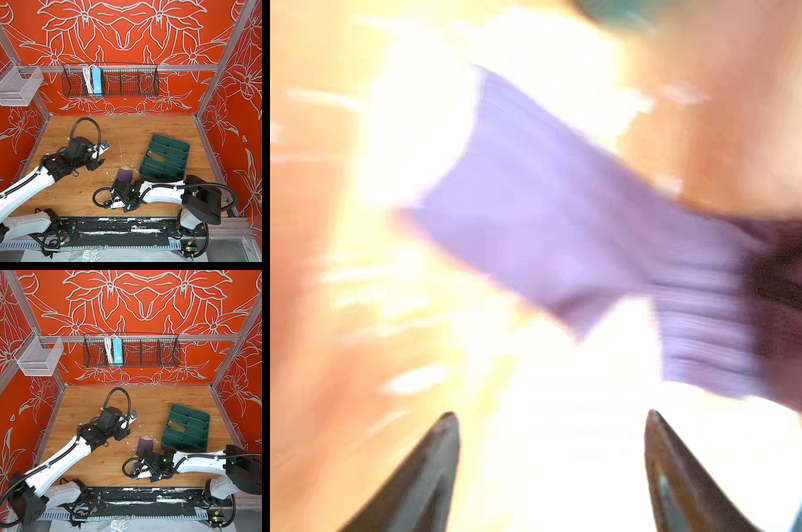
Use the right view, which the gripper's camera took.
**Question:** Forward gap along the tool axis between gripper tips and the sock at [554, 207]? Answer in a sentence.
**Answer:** Counting only the direction the gripper points, the sock at [554, 207] is ahead of the jaw tips by 4 in.

